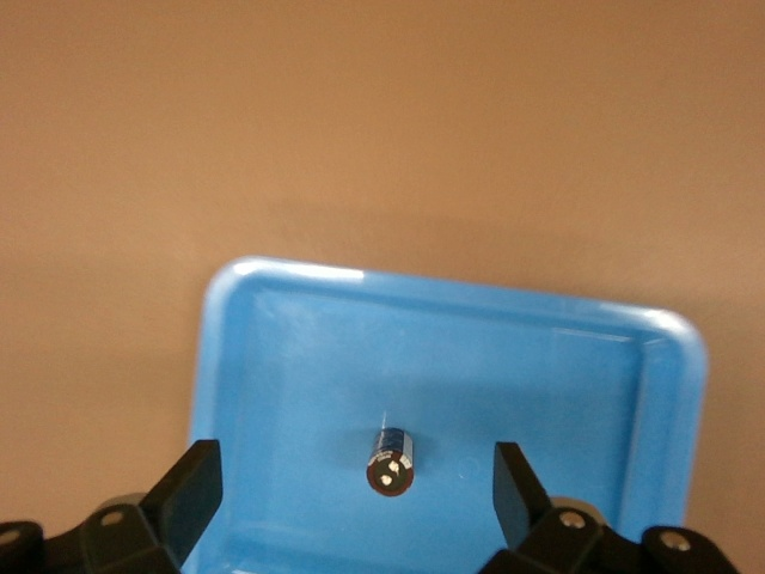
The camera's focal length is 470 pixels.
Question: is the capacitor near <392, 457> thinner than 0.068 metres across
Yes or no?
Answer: yes

